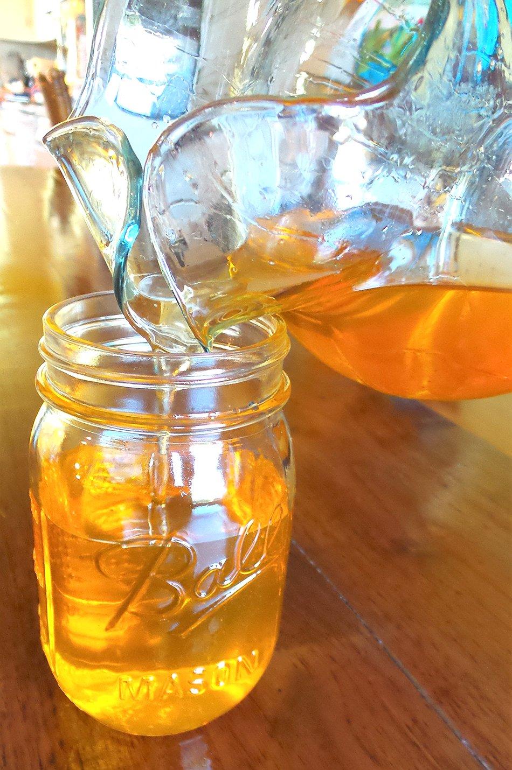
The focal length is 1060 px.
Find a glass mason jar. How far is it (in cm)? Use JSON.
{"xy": [160, 514], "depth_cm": 31.5}
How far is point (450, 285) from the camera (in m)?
0.309
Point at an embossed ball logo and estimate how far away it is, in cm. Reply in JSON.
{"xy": [180, 574], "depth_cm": 30.9}
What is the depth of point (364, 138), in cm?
26.5
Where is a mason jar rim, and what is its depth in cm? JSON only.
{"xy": [150, 359], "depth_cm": 29.9}
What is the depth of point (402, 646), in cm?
33.7
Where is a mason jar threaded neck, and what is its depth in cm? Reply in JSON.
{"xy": [159, 379], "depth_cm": 28.5}
